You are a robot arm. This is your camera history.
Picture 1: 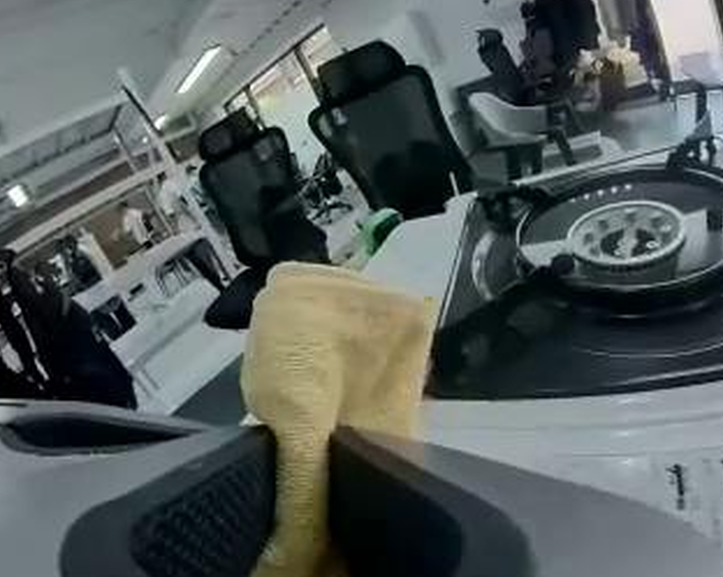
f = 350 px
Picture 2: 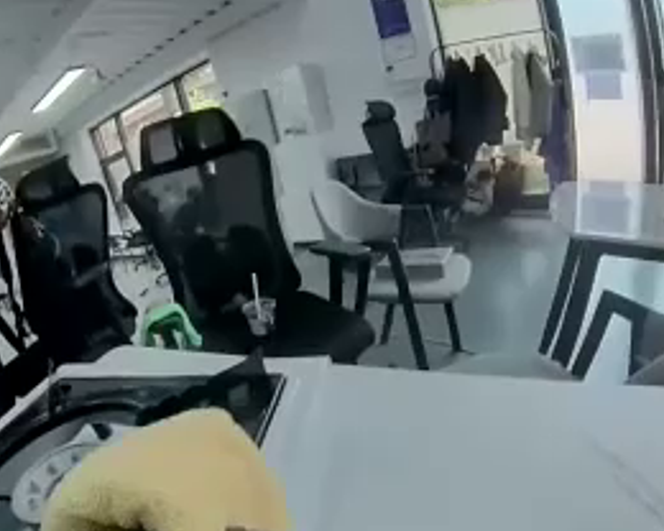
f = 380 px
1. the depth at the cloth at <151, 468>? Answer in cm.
About 8.5 cm from the camera.
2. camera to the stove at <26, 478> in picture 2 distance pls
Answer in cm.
The depth is 15.6 cm.
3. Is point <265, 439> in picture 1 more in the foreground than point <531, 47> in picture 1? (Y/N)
Y
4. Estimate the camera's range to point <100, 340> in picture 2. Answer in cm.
120.3 cm, roughly.
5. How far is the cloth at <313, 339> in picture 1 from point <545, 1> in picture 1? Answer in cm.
Just about 381.6 cm.
